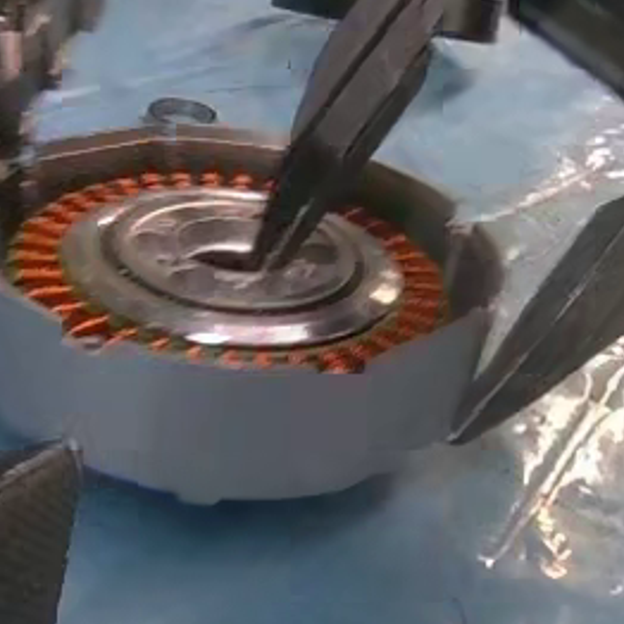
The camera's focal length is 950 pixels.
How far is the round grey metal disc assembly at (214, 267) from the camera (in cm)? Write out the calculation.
True span ≈ 5.8 cm
Opposite edges: (62, 261), (400, 275)
Apparent span = √((400 - 62)² + (275 - 261)²) = 338 px
Distance from the camera = focal length · true span / apparent span = 950 · 5.8 / 338 = 16.3 cm
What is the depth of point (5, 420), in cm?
14.6
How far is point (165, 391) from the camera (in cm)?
12.6
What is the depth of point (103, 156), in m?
0.177
